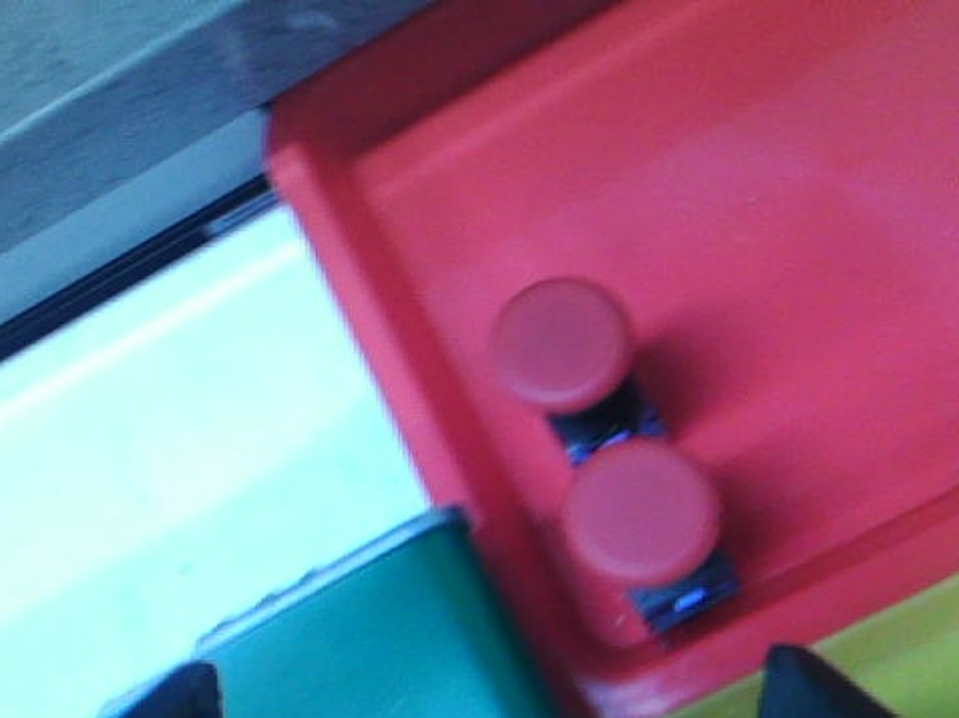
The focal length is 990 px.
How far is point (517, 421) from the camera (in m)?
0.333
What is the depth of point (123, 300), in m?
0.389
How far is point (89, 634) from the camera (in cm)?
35.5
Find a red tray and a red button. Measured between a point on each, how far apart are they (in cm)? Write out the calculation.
Red tray: at (855, 212), depth ≈ 32.2 cm
Red button: at (640, 511), depth ≈ 23.6 cm
Difference across the image ≈ 12.4 cm
Depth difference = 32.2 − 23.6 = 8.6 cm
Straight-line distance = √(difference across the image² + depth difference²) = √(12.4² + 8.6²) = 15.1 cm
